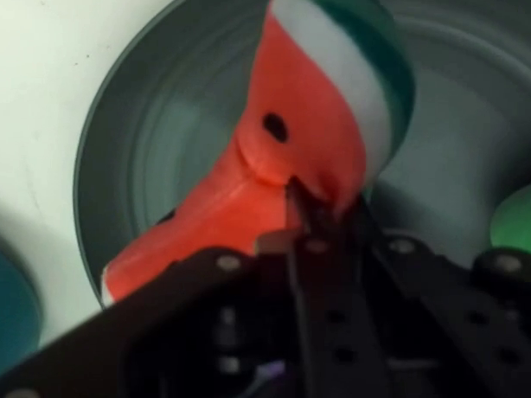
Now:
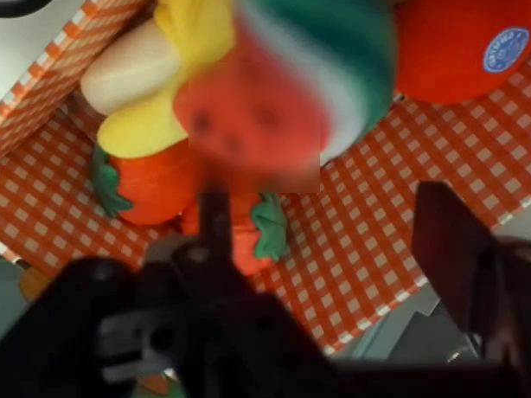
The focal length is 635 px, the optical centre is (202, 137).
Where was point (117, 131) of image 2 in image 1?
out of view
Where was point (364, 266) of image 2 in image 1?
out of view
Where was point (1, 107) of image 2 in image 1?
out of view
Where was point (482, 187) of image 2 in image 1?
out of view
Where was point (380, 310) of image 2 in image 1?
out of view
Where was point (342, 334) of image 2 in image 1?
out of view
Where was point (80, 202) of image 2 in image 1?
out of view
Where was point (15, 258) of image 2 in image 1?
out of view
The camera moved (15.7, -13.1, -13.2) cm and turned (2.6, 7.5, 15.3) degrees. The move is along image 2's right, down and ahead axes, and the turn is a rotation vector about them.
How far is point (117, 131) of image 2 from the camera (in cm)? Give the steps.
In image 1: out of view, so can't triangulate
Estimated depth ≈ 27.5 cm
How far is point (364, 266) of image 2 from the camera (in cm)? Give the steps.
In image 1: out of view, so can't triangulate
Estimated depth ≈ 28.6 cm
